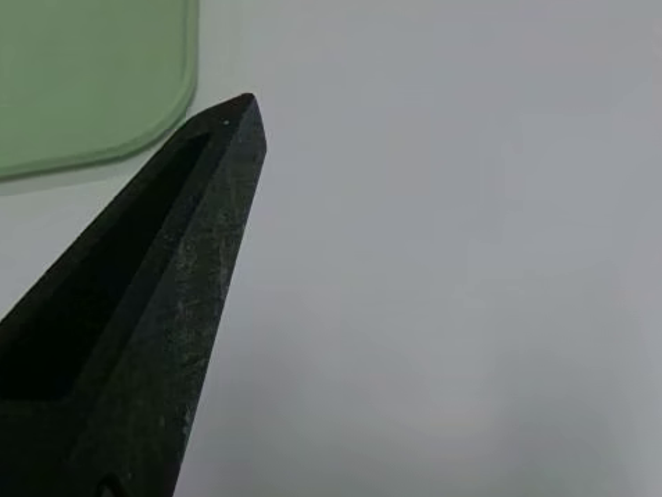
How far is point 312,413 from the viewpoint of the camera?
30.4 centimetres

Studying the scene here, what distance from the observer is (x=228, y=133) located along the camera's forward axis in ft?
0.369

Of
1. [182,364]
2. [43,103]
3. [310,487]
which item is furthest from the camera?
[43,103]

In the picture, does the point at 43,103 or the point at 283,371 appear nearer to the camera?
the point at 283,371

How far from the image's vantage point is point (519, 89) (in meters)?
0.341

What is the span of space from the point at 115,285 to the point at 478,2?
300 mm

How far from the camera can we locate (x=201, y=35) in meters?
0.385

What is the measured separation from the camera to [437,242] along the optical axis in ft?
1.052

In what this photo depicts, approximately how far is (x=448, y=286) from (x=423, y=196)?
0.037 m

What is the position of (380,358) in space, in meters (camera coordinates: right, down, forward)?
(0.018, 0.036, 0.307)

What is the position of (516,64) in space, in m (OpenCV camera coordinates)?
(0.073, -0.073, 0.346)

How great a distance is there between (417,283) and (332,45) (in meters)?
0.113

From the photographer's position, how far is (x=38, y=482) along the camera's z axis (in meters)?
0.073

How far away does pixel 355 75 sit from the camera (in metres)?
0.359

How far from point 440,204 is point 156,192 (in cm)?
23.2

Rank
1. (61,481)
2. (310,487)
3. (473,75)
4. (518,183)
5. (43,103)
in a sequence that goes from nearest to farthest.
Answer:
(61,481), (310,487), (518,183), (473,75), (43,103)

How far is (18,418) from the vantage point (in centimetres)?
7.8

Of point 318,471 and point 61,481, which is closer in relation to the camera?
point 61,481

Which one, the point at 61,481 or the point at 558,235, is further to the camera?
the point at 558,235

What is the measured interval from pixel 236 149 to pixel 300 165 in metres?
0.234

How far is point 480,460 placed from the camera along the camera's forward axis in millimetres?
285

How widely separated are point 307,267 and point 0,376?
24.5 centimetres

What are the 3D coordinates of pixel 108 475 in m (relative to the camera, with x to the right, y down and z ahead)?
(-0.018, 0.018, 0.082)
